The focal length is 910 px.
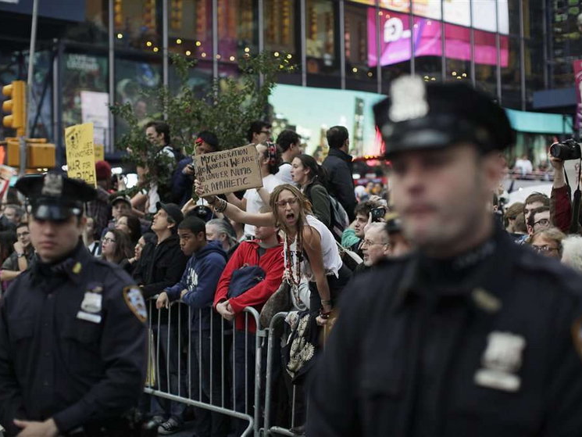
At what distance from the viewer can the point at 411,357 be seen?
2243mm

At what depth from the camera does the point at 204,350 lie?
8.16 meters

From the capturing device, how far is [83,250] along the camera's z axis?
14.5 ft

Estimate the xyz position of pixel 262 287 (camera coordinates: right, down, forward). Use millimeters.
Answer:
(-239, 568, 7549)

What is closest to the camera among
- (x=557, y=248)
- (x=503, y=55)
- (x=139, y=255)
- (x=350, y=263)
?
(x=557, y=248)

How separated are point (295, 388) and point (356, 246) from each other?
1.71 m

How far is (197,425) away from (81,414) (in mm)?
4223

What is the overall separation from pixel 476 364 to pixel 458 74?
114 ft

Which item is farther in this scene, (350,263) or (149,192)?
(149,192)

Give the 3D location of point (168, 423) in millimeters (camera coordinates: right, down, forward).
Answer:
(-1162, 1940, 8654)

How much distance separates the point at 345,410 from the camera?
244cm

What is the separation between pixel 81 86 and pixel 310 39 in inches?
366

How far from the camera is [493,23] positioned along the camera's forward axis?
38.8 m

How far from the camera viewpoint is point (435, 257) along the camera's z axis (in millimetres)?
2238

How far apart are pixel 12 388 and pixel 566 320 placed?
301 cm

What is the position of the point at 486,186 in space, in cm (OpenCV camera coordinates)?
(47, -8, 222)

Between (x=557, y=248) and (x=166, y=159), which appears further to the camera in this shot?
(x=166, y=159)

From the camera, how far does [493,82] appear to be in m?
39.1

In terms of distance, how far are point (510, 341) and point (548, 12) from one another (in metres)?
41.3

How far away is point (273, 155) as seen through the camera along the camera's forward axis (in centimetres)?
919

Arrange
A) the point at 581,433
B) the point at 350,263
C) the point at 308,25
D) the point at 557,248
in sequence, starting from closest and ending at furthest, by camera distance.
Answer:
the point at 581,433
the point at 557,248
the point at 350,263
the point at 308,25

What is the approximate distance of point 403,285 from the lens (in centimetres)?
229

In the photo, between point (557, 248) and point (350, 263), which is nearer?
point (557, 248)
